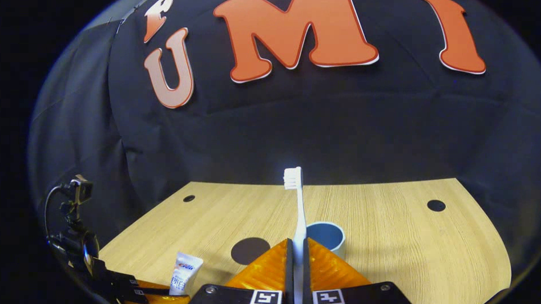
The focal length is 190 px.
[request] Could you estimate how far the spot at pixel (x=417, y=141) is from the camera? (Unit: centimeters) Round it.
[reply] Its depth is about 35 cm.
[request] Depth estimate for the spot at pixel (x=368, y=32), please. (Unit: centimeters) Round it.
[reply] 27 cm, roughly.
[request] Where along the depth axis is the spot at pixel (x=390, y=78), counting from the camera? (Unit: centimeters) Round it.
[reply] 31 cm from the camera.
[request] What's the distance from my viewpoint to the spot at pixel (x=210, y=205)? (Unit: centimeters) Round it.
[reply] Close to 59 cm.
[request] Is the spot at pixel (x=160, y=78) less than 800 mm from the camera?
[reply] Yes
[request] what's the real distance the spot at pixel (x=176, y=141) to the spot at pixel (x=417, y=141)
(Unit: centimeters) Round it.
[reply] Roughly 82 cm in a straight line.
